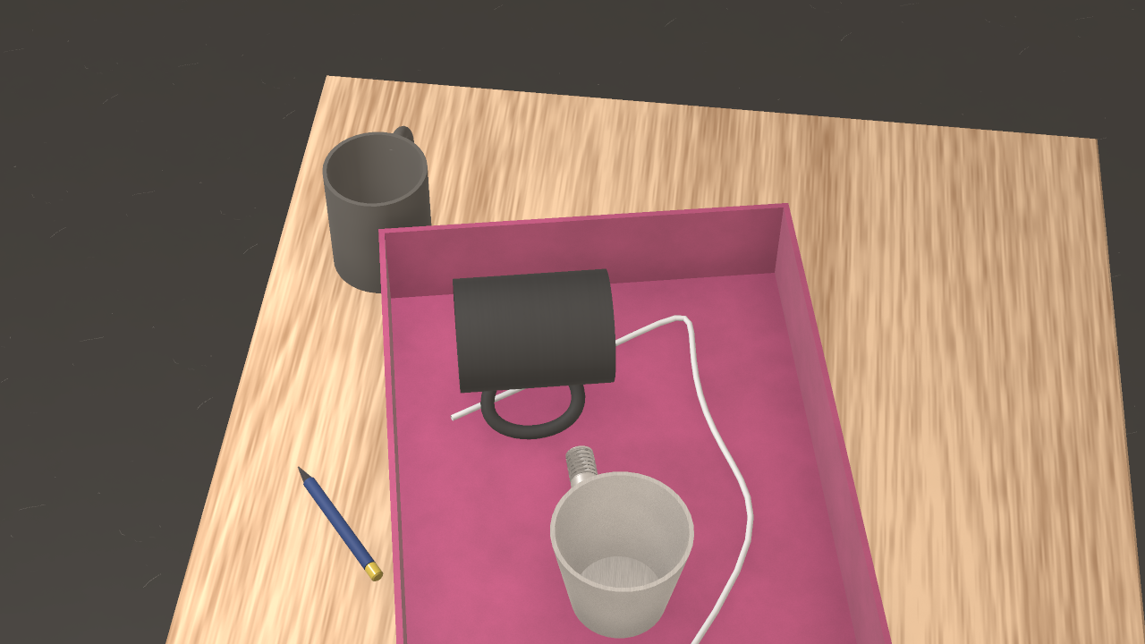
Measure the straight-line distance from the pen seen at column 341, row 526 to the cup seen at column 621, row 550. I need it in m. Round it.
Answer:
The distance separating the pen seen at column 341, row 526 and the cup seen at column 621, row 550 is roughly 0.2 meters.
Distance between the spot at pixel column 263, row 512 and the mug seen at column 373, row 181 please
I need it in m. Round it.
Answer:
The estimated distance from the mug seen at column 373, row 181 to the spot at pixel column 263, row 512 is 0.3 meters.
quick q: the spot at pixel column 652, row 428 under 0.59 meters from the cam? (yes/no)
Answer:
no
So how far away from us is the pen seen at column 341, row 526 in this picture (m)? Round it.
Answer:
The distance from the camera to the pen seen at column 341, row 526 is 1.3 meters.
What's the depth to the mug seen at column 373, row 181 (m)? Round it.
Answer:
Looking through the camera, the mug seen at column 373, row 181 is about 1.4 meters away.
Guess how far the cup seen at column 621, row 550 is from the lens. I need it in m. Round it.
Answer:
The range from the camera to the cup seen at column 621, row 550 is 1.3 meters.
